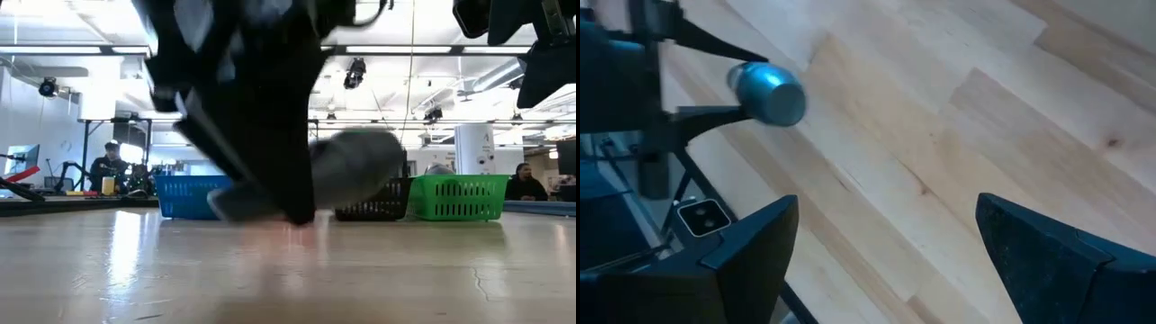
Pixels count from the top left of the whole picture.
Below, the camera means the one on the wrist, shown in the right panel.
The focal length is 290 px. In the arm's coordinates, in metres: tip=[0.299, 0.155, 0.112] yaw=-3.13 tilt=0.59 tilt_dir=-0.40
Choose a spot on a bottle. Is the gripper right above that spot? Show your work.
Bottle: at (767, 92)
Where the gripper would land: (969, 167)
Error right in the picture ≈ -0.119 m
Error up in the picture ≈ 0.052 m
Picture right, in the arm's axes = (cos(yaw), sin(yaw)) = (cos(-3.13), sin(-3.13)) = (-1.000, -0.012)
Picture up, in the arm's axes = (-sin(yaw), cos(yaw)) = (0.012, -1.000)
Move = error right × picture right + error up × picture up = -0.119 × (-1.000, -0.012) + 0.052 × (0.012, -1.000) = (0.120, -0.051) m
Goal = tip + move = (0.299, 0.155) + (0.120, -0.051) = (0.419, 0.104) m
Distance to move = √(0.120² + (-0.051)²) = 0.130 m
Lined up (within 0.02 m)? 0.130 ≥ 0.02, so no
